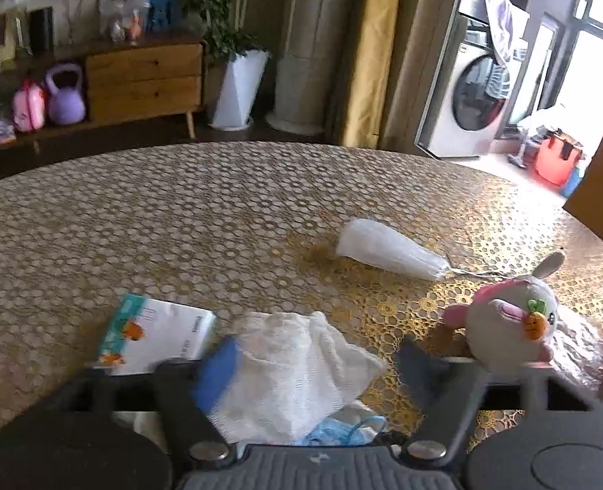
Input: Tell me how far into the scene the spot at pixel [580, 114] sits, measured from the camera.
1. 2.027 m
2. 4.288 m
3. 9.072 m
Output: 1
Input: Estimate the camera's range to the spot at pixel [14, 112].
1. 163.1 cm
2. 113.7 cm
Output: 2
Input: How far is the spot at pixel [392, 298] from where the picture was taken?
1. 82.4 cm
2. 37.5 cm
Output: 2
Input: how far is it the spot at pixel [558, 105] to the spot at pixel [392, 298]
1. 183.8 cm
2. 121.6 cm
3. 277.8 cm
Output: 3
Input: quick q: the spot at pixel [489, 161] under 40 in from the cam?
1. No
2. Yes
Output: 1
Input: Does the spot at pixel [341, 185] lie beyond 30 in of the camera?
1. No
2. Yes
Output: 1
